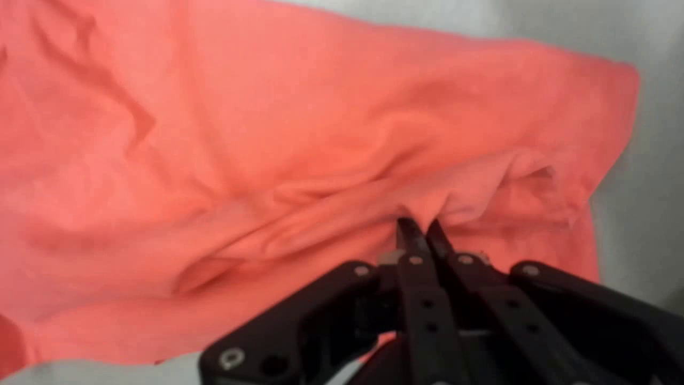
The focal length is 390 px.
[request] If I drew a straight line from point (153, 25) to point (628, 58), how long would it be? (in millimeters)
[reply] 277
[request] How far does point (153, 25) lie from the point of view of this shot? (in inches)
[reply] 9.1
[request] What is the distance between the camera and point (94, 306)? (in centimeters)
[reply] 26.4
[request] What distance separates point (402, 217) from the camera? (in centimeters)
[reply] 16.7
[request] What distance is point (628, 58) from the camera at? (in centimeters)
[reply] 22.6
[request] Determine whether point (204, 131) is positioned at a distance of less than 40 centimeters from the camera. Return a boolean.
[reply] true
